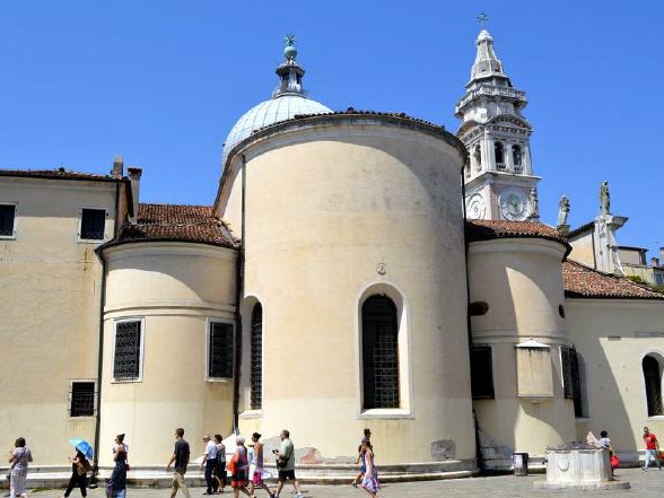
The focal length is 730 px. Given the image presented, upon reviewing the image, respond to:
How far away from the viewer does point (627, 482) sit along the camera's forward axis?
18.2 metres

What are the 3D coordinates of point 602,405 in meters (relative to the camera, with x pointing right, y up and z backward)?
(10.24, -5.94, -27.53)

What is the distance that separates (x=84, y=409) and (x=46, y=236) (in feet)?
19.1

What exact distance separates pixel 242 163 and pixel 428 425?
10.6 meters

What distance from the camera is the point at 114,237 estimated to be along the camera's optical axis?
24.4 metres

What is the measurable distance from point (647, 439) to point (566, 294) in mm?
5879

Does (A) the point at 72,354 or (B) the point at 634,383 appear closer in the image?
(A) the point at 72,354

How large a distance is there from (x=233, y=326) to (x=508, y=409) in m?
9.20

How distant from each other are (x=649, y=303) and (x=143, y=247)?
64.7 ft

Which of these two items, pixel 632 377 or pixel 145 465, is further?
pixel 632 377

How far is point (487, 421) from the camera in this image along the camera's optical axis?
76.4ft

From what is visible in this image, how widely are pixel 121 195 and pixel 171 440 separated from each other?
8656mm

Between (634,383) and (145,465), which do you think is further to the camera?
(634,383)

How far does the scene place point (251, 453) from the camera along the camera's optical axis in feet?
59.4

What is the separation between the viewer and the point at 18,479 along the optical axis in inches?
687

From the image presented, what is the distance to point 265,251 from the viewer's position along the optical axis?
884 inches

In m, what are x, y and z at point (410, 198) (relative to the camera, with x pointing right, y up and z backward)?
(2.40, 1.55, -22.21)

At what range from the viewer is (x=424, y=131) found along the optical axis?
74.8 feet

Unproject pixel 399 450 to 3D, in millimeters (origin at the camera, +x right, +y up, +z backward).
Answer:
(1883, -5633, -20378)

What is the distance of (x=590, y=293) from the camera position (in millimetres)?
28313

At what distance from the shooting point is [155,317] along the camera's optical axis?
22320mm
